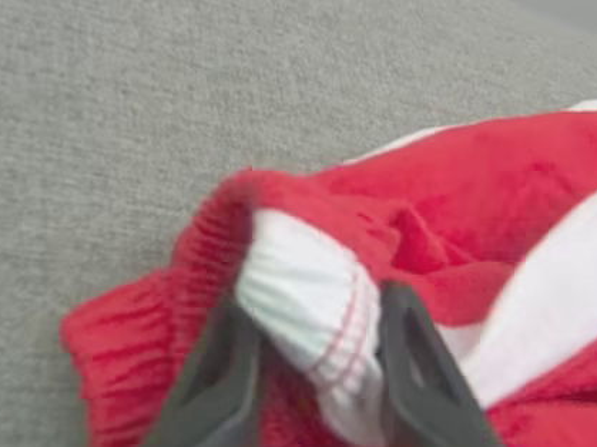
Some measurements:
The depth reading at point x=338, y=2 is 20.4 cm.
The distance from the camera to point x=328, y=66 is 18.1 cm.
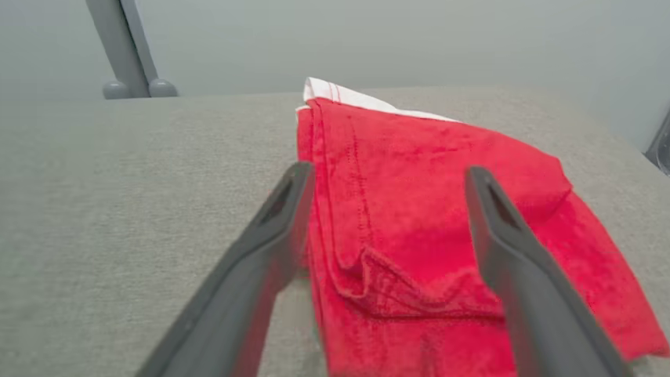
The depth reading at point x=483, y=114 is 32.7 cm.
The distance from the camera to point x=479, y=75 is 64.2 cm.
